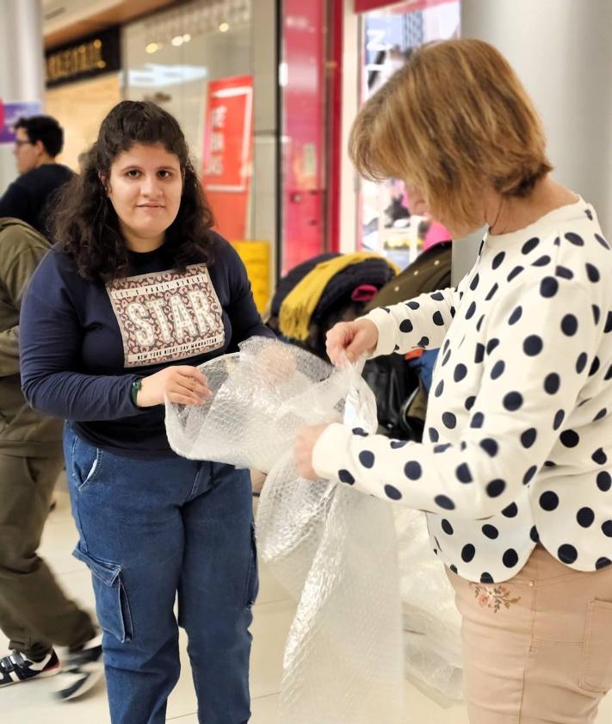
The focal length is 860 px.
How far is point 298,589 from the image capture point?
1.63 m

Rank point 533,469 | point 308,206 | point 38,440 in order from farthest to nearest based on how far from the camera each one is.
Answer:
point 308,206 > point 38,440 > point 533,469

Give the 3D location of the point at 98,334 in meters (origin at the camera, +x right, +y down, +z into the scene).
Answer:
(-0.40, -0.05, 1.65)

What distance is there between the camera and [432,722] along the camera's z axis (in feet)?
7.80

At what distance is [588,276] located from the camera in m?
1.05

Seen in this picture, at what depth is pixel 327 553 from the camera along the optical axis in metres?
1.53

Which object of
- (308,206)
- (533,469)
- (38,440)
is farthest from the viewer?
(308,206)

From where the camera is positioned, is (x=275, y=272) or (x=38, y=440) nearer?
(x=38, y=440)

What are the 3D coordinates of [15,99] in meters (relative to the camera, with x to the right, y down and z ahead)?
(-2.11, -1.91, 6.25)

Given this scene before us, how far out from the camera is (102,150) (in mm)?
1690

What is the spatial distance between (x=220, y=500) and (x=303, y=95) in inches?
217

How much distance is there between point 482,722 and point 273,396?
68 centimetres

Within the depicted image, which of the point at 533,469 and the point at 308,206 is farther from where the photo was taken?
the point at 308,206

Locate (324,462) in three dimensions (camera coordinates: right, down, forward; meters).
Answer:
(0.03, 0.13, 1.15)

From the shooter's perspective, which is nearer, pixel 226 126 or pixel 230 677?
pixel 230 677

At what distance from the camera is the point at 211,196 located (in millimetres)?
8188

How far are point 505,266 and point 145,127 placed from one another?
85cm

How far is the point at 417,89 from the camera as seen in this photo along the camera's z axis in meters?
1.09

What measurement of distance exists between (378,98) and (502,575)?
68 cm

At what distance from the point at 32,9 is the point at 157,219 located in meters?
5.41

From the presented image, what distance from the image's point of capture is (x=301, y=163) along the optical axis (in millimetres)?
6883

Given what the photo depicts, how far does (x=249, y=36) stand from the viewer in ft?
24.3

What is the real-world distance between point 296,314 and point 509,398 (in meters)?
2.66
